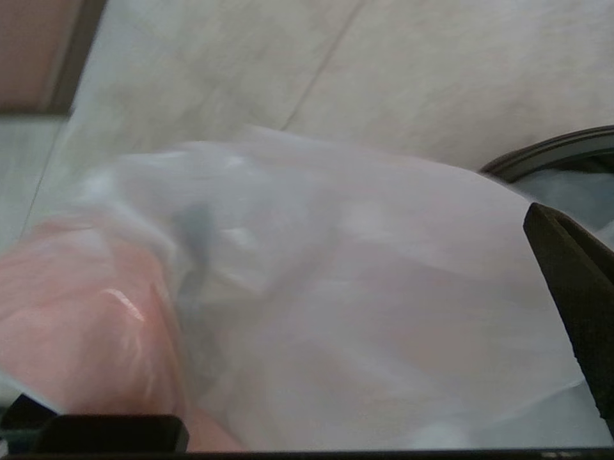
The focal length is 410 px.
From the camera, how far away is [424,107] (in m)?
0.46

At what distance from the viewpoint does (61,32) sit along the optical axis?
583mm

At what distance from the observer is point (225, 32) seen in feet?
1.75

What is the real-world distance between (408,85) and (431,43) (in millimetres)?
50

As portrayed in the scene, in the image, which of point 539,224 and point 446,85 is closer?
point 539,224

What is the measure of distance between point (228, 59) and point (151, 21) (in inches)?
5.05

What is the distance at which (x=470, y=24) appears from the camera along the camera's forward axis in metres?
0.42

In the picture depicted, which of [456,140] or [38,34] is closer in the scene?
[456,140]

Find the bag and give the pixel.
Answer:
(343, 287)

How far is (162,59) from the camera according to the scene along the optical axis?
1.901 ft

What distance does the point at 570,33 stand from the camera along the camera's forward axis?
0.39 m

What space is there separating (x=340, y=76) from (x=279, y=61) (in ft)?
0.27

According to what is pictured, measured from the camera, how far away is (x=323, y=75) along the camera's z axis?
19.56 inches

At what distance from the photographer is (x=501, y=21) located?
408 mm

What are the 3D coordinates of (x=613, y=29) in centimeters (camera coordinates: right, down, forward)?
(29.6, -19.4, 37.3)

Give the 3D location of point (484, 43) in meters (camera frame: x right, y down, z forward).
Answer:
(0.188, -0.198, 0.420)

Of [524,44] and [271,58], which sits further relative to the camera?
[271,58]

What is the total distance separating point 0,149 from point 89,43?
0.26 meters
